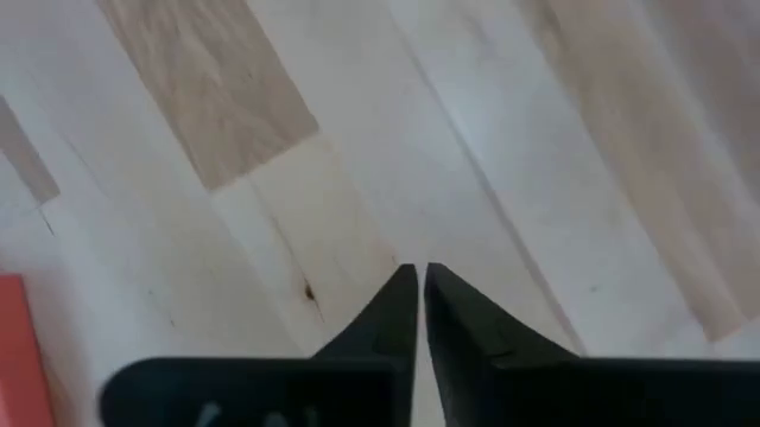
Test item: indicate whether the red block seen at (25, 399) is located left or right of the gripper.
left
